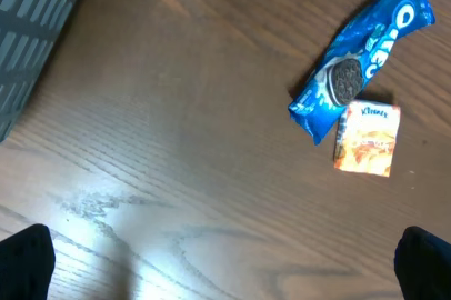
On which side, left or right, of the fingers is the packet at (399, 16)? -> Right.
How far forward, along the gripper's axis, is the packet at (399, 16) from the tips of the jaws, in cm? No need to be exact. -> Roughly 28 cm.
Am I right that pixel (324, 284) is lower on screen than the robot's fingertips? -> Yes.
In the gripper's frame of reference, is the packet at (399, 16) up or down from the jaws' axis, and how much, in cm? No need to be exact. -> 1 cm up.
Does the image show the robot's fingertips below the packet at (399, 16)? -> Yes.
